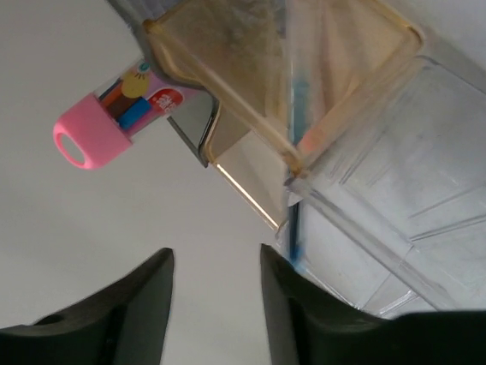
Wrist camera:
How far forward must the end effector still travel before its fingertips draw level with the pink cap at <85, 123>?
[a] 0.10m
[b] 0.17m
[c] 0.05m
[d] 0.03m
a

How much left-right adjustment before the fingers are lined up with the pink cap at <85, 123>?
[a] right 0.08m
[b] left 0.08m
b

